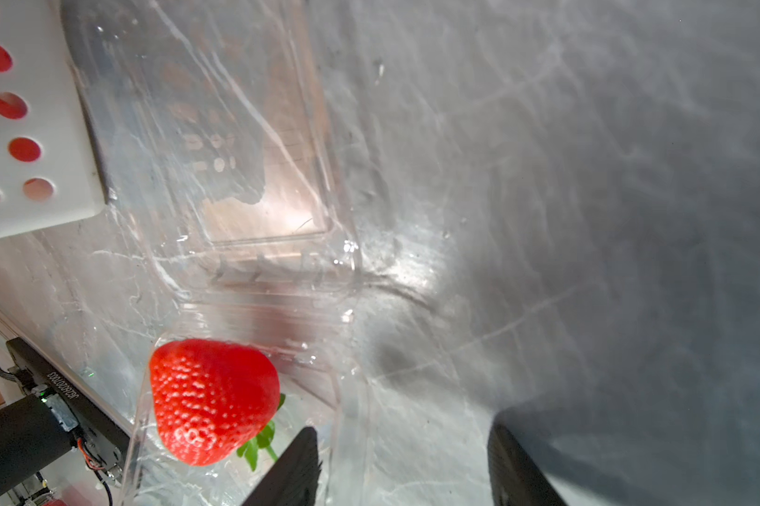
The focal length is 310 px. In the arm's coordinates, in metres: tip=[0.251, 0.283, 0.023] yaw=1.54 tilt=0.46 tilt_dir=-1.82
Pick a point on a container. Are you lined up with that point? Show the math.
Container: pixel (196, 71)
Going straight down, the gripper lands at: (423, 413)
Offset right in the image ≈ -0.081 m
Offset up in the image ≈ 0.100 m
Image right, in the arm's axes = (cos(yaw), sin(yaw)) = (cos(1.54), sin(1.54)) = (0.031, 1.000)
Image up, in the arm's axes = (-sin(yaw), cos(yaw)) = (-1.000, 0.031)
Move = offset right * image right + offset up * image up = -0.081 * (0.031, 1.000) + 0.100 * (-1.000, 0.031) = (-0.103, -0.078) m
Target = tip + move = (0.251, 0.283) + (-0.103, -0.078) = (0.148, 0.205) m
Length of the move = sqrt((-0.103)^2 + (-0.078)^2) = 0.129 m
Lined up (within 0.02 m)? 0.129 >= 0.02, so no
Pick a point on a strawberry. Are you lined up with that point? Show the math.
Strawberry: pixel (215, 381)
Going straight down, the gripper lands at: (423, 413)
Offset right in the image ≈ -0.068 m
Offset up in the image ≈ 0.006 m
Image right, in the arm's axes = (cos(yaw), sin(yaw)) = (cos(1.54), sin(1.54)) = (0.031, 1.000)
Image up, in the arm's axes = (-sin(yaw), cos(yaw)) = (-1.000, 0.031)
Move = offset right * image right + offset up * image up = -0.068 * (0.031, 1.000) + 0.006 * (-1.000, 0.031) = (-0.008, -0.068) m
Target = tip + move = (0.251, 0.283) + (-0.008, -0.068) = (0.243, 0.215) m
Length of the move = sqrt((-0.008)^2 + (-0.068)^2) = 0.068 m
Lined up (within 0.02 m)? 0.068 >= 0.02, so no
